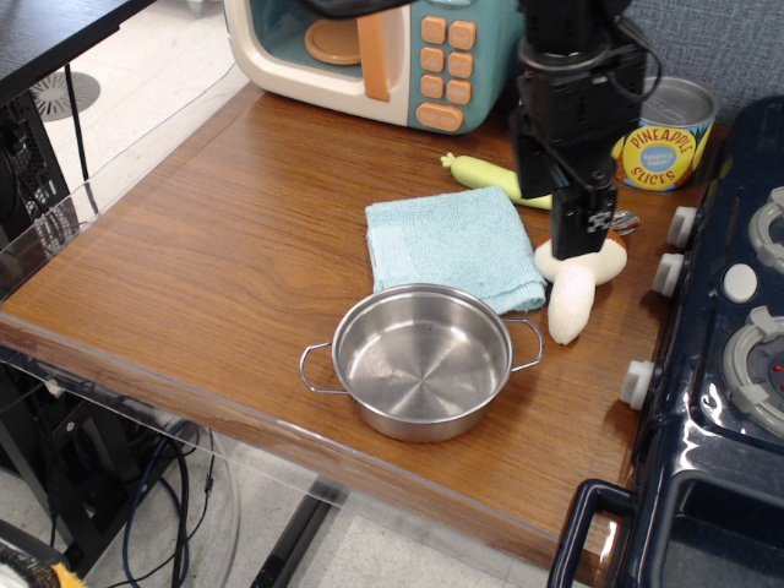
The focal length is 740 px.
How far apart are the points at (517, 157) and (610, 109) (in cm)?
6.9
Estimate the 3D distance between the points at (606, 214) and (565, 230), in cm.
2.3
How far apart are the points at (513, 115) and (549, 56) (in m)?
0.078
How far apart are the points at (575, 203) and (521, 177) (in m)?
0.073
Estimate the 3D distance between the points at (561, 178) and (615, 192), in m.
0.031
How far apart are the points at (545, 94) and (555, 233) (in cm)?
7.0
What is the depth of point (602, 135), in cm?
35.6
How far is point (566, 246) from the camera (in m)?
0.373
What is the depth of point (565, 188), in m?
0.356
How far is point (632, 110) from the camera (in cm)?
35.4
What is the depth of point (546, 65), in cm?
32.6
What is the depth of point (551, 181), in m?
0.427
